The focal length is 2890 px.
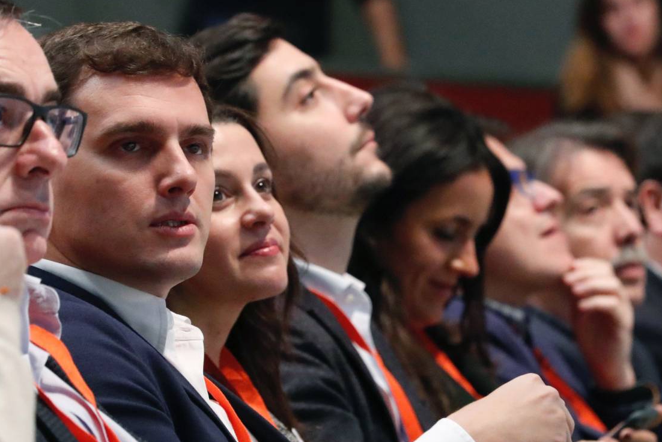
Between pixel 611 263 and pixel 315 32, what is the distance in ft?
13.3

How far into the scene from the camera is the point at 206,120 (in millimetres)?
4221

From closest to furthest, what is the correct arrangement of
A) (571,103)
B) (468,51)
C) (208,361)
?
(208,361)
(571,103)
(468,51)

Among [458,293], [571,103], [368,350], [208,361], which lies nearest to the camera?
[208,361]

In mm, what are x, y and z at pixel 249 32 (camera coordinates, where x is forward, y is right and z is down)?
(5543, -156, -362)

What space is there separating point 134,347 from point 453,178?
243 cm

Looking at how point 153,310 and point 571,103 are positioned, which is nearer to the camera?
point 153,310

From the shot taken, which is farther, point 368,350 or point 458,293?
point 458,293

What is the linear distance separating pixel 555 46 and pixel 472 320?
21.9 feet

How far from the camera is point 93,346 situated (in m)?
3.63

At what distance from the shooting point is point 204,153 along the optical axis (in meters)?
4.28

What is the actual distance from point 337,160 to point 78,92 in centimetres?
146

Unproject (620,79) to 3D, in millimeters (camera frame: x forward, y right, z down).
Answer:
(10370, 1039, -507)

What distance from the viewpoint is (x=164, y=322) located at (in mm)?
3976

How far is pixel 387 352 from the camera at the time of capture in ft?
18.2

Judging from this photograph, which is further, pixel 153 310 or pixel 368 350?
pixel 368 350

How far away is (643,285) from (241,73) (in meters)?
2.29

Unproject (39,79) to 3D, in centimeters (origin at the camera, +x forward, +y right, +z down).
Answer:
(345, -35, -17)

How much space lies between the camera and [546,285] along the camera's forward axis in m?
6.91

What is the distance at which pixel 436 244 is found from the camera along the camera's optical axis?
606 cm

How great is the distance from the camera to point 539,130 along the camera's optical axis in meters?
7.89

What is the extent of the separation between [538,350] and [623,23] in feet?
13.1

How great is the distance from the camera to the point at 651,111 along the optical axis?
9065mm
